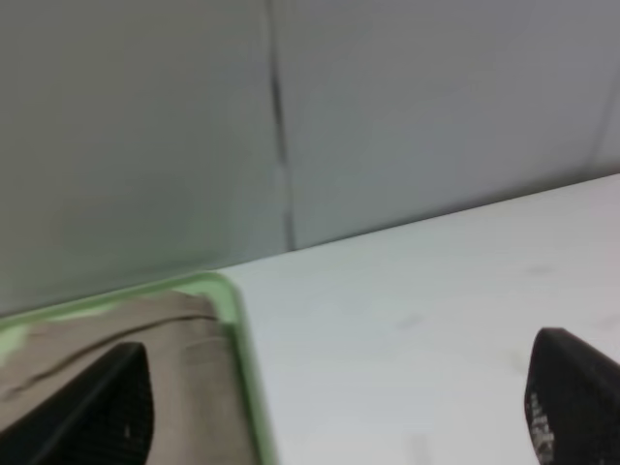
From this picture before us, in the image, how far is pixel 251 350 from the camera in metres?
0.582

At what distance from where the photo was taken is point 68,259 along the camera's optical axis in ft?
1.989

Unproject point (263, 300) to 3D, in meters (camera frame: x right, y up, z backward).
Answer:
(-0.049, -0.076, -0.630)

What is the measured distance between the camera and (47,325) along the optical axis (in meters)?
0.586

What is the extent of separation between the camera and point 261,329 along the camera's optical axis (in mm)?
603

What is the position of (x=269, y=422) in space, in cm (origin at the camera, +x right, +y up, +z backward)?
(-3.5, -17.2, -52.5)

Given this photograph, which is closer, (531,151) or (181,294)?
(181,294)

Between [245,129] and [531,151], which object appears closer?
[245,129]

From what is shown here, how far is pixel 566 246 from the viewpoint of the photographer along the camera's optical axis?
2.141 ft

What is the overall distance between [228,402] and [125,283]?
22.4 cm

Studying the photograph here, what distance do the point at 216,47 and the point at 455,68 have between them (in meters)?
0.229

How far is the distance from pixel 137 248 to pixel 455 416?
13.98 inches

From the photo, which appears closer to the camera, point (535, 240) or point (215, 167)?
point (215, 167)

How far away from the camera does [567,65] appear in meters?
0.601

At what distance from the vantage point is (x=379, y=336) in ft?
1.926

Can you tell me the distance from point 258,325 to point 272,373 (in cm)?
6.0

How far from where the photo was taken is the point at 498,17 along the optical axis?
1.754ft

